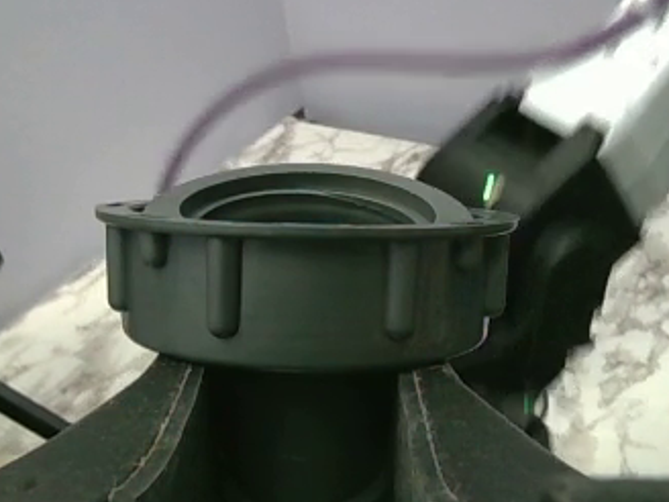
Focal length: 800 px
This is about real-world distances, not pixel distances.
pixel column 315, row 68 to pixel column 449, row 272 dist - 41.9 in
pixel column 94, row 156 depth from viewpoint - 36.1 in
farther from lens, pixel column 64, row 74 or pixel column 315, row 68 - Pixel column 315, row 68
est. distance pixel column 94, row 156 to pixel column 470, row 94 - 18.5 in
pixel column 107, row 76 distance from pixel column 64, row 74 - 2.2 in
